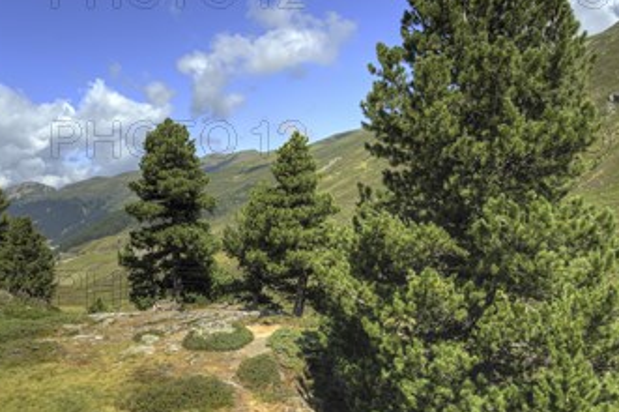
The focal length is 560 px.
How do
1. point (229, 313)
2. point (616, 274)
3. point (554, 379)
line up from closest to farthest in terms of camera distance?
point (554, 379) < point (616, 274) < point (229, 313)

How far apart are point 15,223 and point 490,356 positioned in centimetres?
6737

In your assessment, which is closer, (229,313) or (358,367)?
(358,367)

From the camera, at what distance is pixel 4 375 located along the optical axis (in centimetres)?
2722

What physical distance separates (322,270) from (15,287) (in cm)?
5910

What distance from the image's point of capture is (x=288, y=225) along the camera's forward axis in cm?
3840

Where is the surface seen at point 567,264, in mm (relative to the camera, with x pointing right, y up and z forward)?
(7528, -1727, 17821)

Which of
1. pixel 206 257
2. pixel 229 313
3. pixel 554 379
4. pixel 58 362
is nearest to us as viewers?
pixel 554 379

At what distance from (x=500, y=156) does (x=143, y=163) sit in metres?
32.3

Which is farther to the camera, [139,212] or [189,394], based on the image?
[139,212]

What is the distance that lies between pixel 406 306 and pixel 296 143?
23251 mm

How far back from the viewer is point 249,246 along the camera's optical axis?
134ft

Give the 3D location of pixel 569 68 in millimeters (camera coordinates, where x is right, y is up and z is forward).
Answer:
(8290, 4485, 19279)

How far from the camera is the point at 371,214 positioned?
20509mm

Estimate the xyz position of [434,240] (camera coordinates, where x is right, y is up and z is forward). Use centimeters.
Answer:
(398, -111, 1898)

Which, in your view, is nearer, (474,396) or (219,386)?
(474,396)

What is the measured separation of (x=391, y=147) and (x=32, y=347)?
24.8 metres

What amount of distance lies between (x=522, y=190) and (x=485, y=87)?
3552 millimetres

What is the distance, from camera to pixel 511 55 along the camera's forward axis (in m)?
18.3

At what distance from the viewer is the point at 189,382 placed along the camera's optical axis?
24.5 metres

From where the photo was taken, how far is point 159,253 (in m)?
46.8

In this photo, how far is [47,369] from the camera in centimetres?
2812

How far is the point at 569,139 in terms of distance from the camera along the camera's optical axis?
18341mm
